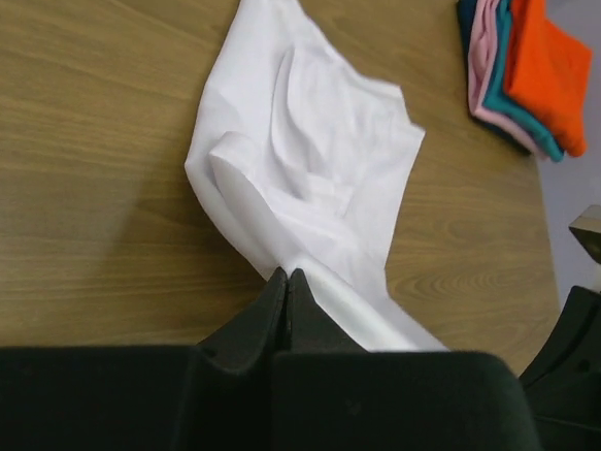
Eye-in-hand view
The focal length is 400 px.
1. Which is nearer to the camera, would you say: the surface at (578,134) or the surface at (280,251)? Answer in a sentence.
From the camera's viewpoint, the closer of the surface at (578,134) and the surface at (280,251) is the surface at (280,251).
2. Estimate depth: the surface at (149,250). Use inches. Answer in a sentence.
The surface at (149,250) lies at roughly 10.1 inches from the camera.
3. Work out how far the surface at (187,41) is from the camera's viewpoint. Use inches. Answer in a sentence.
Relative to the camera, the surface at (187,41) sits at a depth of 11.7 inches.
4. Is the surface at (468,334) farther from the camera than the surface at (196,76)?
Yep
5. Depth to the surface at (430,415), please. Use inches. Answer in a sentence.
The surface at (430,415) is at a depth of 1.2 inches.
